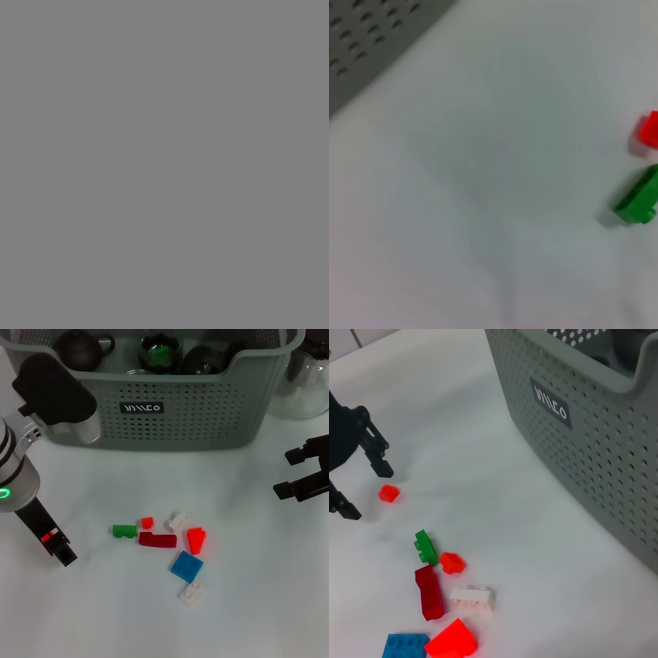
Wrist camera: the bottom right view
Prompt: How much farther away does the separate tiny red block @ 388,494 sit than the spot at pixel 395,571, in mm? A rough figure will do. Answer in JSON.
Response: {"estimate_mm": 58}

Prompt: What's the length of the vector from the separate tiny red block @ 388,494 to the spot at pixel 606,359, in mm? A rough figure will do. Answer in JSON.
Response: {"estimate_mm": 285}

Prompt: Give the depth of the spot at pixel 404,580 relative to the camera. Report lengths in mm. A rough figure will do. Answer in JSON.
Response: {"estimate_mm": 353}

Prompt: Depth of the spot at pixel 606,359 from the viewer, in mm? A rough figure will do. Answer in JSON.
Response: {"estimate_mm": 477}

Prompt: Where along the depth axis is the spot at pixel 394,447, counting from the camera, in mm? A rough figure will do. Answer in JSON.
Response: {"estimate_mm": 496}

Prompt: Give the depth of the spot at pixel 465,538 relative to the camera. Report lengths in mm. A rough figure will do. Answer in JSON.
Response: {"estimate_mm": 367}

